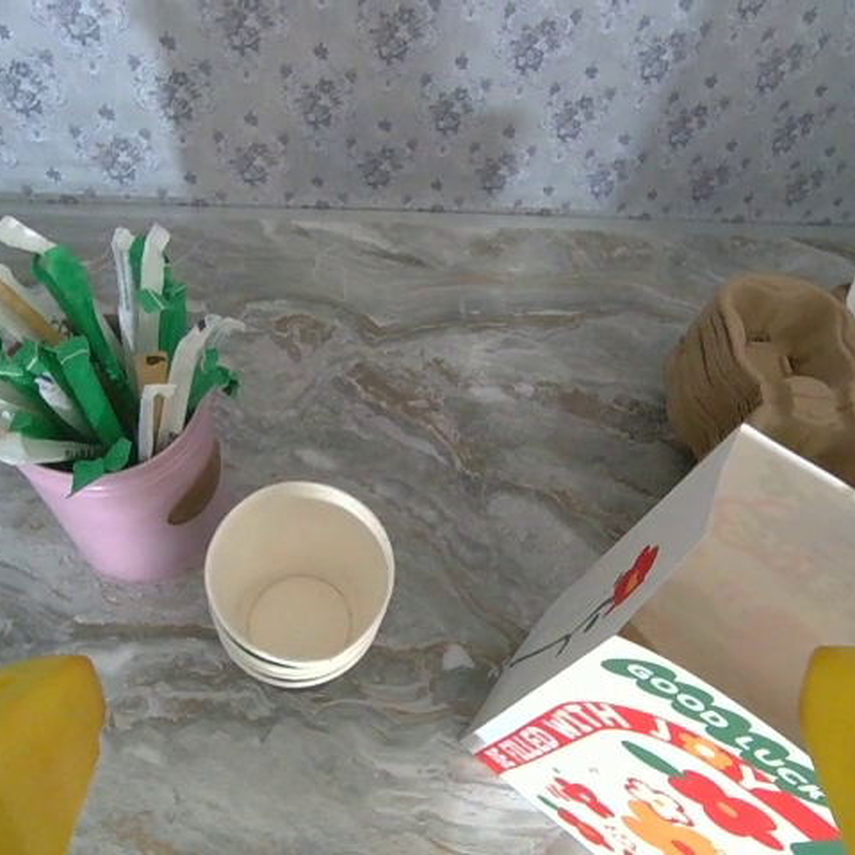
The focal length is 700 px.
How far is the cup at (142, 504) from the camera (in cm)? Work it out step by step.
Physical size ~ 9.1 cm
Endpoints: (68, 532), (220, 476)
Size in the image = sqrt((220 - 68)**2 + (532 - 476)**2) = 162 px
Distance from the camera = focal length * physical size / size in the image = 700 * 9.1 / 162 = 39.3 cm
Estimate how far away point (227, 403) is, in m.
0.547
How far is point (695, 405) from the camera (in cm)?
52.6
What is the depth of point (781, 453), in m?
0.275
